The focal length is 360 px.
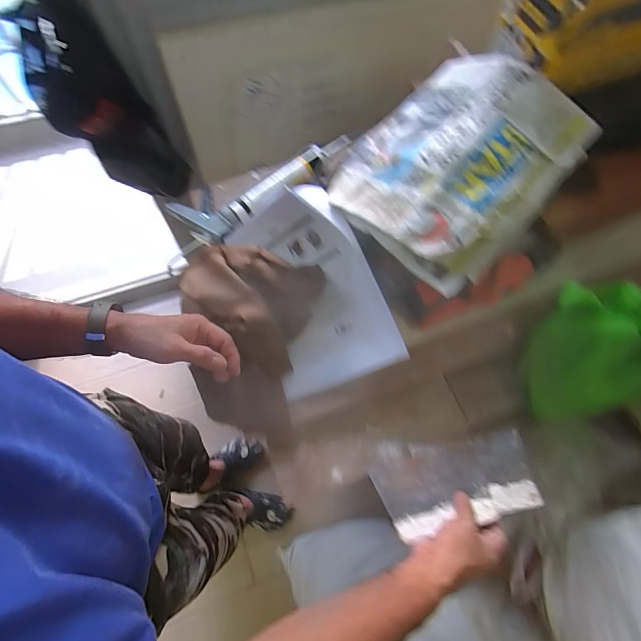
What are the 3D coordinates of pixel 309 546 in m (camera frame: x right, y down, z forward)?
(-0.032, 0.680, 1.096)

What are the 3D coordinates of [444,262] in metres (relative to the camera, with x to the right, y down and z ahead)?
(0.160, -0.075, 0.470)

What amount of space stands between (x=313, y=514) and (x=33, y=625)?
1094 millimetres

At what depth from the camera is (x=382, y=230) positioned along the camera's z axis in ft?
1.604

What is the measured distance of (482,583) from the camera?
2.077 feet

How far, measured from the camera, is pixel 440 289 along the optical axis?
0.463 m

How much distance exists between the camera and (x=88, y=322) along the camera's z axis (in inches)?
15.00

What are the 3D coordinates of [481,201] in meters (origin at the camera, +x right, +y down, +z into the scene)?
(0.209, -0.155, 0.473)

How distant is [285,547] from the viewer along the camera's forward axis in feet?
3.635

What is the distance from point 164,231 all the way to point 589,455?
2.057m

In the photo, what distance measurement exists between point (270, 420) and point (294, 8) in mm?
807

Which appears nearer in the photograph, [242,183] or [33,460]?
[33,460]

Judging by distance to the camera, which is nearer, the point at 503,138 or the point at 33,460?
the point at 33,460

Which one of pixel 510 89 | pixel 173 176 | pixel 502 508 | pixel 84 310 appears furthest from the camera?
pixel 173 176

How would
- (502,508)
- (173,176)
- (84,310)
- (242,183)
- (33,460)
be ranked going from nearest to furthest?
(33,460) < (84,310) < (502,508) < (242,183) < (173,176)

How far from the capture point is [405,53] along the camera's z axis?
85.3cm

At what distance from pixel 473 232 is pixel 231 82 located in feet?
2.062

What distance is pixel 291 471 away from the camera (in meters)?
0.538

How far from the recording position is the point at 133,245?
2016 mm

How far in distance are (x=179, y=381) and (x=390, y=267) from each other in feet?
3.405

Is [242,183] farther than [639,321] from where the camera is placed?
Yes

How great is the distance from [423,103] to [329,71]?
1.309ft

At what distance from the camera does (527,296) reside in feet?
1.813
